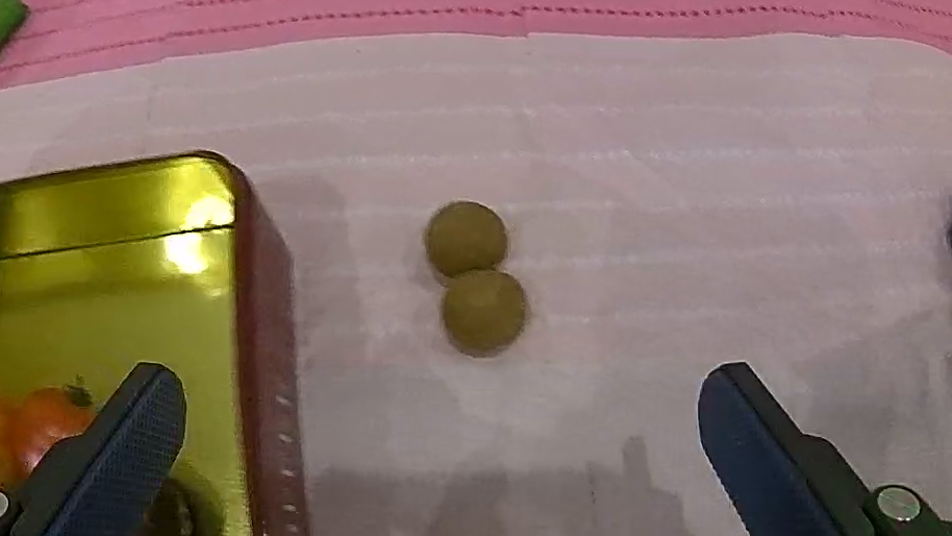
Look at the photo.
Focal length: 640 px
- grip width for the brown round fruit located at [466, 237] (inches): 0.9
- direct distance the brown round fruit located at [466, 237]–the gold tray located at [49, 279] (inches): 6.1
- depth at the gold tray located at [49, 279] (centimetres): 20.3
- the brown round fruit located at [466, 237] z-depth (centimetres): 18.7
